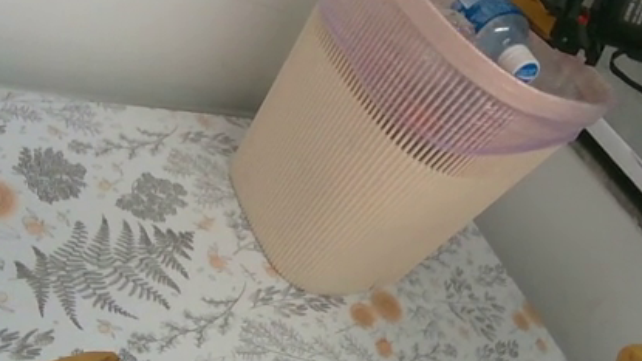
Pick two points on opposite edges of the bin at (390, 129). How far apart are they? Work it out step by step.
Real span ~ 22.9 cm
Edges: (292, 49), (480, 210)
Apparent span = sqrt((480 - 292)**2 + (210 - 49)**2) = 248 px
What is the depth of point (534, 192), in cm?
96.6
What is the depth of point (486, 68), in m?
0.420
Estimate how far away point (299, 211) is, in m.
0.551
